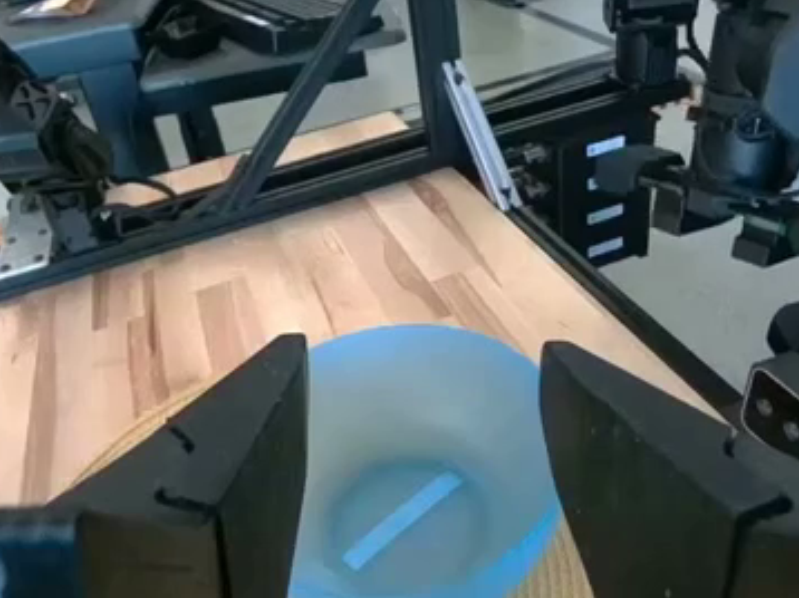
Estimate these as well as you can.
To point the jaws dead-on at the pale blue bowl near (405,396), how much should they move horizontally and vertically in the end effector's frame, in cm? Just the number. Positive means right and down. (1.1, 16.7)
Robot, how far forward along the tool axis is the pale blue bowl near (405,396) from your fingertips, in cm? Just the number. 26.1
